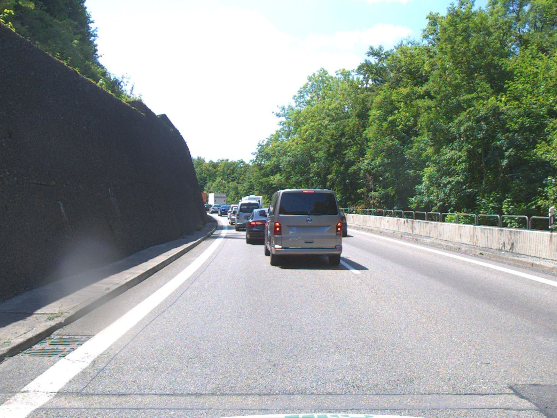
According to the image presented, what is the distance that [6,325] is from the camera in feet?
22.4

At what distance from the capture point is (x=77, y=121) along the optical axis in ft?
45.6

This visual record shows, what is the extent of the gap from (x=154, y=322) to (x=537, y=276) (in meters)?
8.93

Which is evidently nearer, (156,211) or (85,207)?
(85,207)

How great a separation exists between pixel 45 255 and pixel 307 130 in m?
64.6

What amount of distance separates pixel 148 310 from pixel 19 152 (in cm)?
382

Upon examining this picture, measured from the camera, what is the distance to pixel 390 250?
19.7m

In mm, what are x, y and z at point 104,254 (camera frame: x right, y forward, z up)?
(-3960, 13009, -982)

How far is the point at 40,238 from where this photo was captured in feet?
31.9

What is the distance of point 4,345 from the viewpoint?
5.80m

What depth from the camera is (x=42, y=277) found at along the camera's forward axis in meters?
9.34

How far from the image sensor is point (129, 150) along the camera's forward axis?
62.1 ft

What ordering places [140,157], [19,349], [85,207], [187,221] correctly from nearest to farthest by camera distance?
1. [19,349]
2. [85,207]
3. [140,157]
4. [187,221]

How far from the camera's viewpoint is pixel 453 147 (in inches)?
1492

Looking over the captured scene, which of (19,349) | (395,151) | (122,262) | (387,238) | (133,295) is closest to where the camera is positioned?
(19,349)

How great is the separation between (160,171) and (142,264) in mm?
10969

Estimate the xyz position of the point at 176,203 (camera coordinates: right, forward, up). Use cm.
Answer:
(-473, 2639, 26)

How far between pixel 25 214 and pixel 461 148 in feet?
98.6

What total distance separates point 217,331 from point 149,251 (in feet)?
33.3

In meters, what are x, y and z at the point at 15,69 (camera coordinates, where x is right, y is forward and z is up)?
(-5.01, 10.90, 2.54)

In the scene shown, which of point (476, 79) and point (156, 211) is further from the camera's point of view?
point (476, 79)

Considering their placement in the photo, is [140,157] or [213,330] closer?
[213,330]

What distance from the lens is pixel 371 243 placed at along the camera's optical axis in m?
23.4
